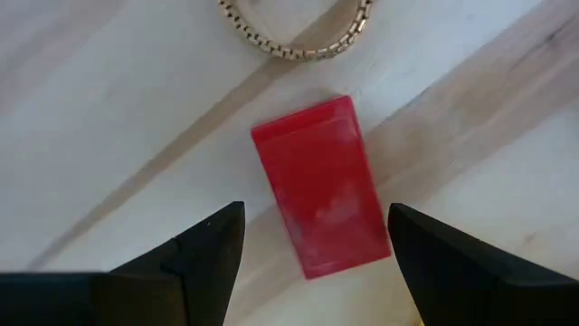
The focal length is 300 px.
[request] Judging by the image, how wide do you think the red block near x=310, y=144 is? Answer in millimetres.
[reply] 34 mm
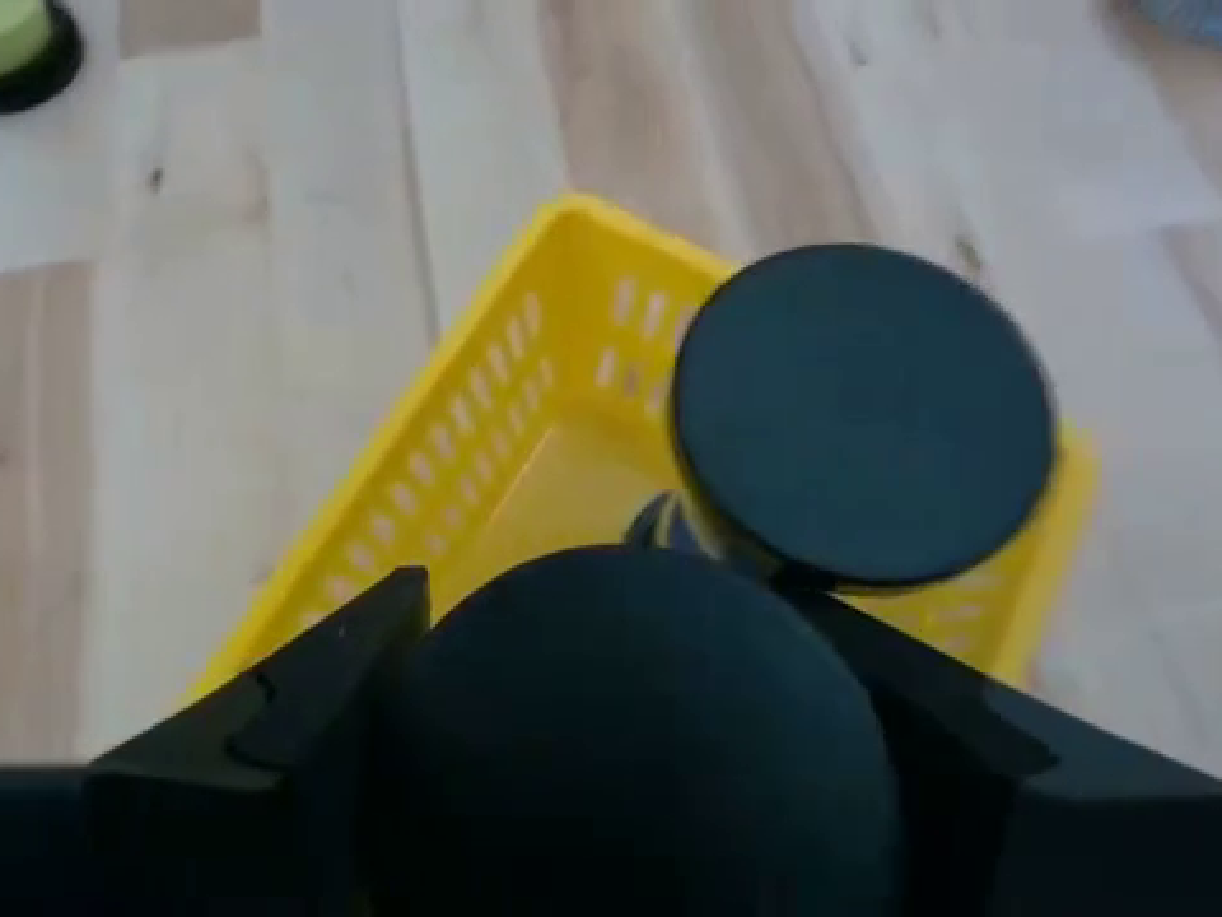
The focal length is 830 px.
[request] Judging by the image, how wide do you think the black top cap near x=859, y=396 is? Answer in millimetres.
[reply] 45 mm
